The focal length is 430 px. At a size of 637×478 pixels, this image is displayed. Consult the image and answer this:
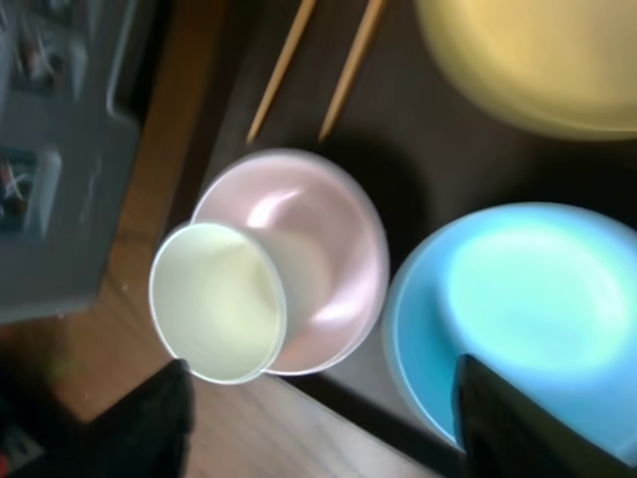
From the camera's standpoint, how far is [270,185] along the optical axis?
25.3 cm

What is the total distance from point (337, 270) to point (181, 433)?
0.180 metres

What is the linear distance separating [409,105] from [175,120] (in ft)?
0.560

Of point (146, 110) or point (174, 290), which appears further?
point (146, 110)

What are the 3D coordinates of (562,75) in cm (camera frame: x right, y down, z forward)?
(12.3, -8.3, 21.6)

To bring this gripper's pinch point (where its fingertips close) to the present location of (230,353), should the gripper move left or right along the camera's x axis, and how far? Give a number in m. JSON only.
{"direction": "left", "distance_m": 0.046}

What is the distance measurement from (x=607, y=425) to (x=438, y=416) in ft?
0.233

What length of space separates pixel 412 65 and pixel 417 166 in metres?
0.058

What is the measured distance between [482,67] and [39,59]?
9.88 inches

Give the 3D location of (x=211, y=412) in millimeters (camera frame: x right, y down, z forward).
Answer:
(-78, 127, 315)

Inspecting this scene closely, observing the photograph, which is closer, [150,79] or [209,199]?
[209,199]

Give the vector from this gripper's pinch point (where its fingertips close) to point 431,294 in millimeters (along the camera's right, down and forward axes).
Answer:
(62, -5, 138)

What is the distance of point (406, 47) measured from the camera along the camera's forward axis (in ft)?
0.807

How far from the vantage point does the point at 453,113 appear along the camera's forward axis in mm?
239

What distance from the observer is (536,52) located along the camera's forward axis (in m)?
0.220

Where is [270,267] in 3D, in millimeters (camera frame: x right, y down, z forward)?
(-21, 13, 190)

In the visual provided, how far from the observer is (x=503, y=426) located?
0.070m

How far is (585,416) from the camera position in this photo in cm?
19.8

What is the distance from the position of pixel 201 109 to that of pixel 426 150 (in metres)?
0.161

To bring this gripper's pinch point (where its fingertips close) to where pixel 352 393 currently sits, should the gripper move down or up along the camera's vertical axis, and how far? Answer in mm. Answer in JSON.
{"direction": "down", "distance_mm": 62}

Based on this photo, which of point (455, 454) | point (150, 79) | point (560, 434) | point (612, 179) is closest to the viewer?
point (560, 434)

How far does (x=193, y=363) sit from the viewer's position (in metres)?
0.210

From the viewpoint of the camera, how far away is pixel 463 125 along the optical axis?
237mm

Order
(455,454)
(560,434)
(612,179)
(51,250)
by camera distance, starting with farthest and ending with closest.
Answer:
(51,250) → (455,454) → (612,179) → (560,434)

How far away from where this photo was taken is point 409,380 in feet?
0.692

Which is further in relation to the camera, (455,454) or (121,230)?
(121,230)

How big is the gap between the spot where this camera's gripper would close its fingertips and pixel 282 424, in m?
0.219
